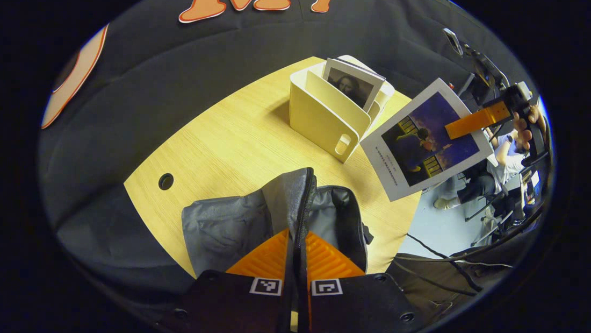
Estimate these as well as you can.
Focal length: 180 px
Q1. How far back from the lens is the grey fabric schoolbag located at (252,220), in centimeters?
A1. The depth is 36 centimeters.

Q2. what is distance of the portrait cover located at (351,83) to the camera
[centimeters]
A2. The camera is 41 centimeters from the portrait cover located at (351,83).

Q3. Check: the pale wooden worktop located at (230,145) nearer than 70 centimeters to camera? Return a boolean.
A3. True

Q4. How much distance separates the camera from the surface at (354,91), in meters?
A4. I'd say 0.42 meters.

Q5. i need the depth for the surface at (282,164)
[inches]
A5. That's 19 inches.

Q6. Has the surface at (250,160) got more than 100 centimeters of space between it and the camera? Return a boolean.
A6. False

